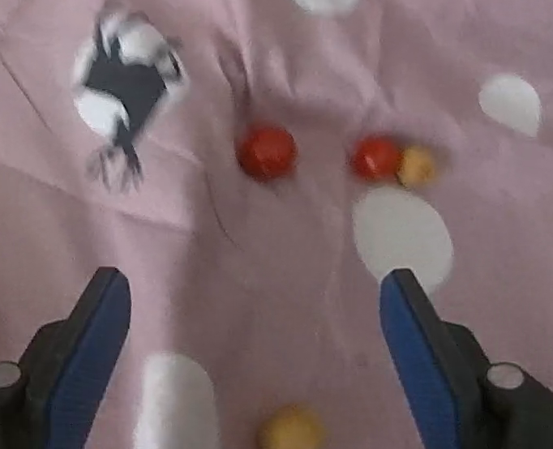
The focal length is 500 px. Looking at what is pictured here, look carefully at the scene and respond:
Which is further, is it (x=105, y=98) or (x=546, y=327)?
(x=546, y=327)

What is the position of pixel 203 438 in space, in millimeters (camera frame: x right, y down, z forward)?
(-28, 86, 185)

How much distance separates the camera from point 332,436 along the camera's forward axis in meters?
0.21

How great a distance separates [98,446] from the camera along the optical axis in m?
0.18

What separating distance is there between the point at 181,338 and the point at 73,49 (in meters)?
0.17

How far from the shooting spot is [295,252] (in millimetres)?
260

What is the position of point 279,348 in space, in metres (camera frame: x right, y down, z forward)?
(0.002, 0.059, 0.229)

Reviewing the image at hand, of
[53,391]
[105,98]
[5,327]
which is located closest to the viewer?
[53,391]

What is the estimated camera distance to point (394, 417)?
0.23 m

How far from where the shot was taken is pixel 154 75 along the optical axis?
0.24 m

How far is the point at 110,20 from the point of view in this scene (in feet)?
0.81

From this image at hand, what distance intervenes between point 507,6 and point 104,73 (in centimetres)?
28.2

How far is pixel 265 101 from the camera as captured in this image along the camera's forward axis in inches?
10.92

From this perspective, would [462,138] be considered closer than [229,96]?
No

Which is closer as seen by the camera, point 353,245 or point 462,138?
point 353,245

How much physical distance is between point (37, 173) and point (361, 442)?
20.6 cm

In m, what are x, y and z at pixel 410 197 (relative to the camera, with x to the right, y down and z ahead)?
(0.084, -0.016, 0.305)

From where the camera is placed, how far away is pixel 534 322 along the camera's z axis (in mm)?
281

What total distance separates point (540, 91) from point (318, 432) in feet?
1.06

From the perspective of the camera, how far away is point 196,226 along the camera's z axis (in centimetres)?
21.6

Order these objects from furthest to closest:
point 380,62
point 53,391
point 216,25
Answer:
point 380,62, point 216,25, point 53,391

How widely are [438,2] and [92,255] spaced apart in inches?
11.25
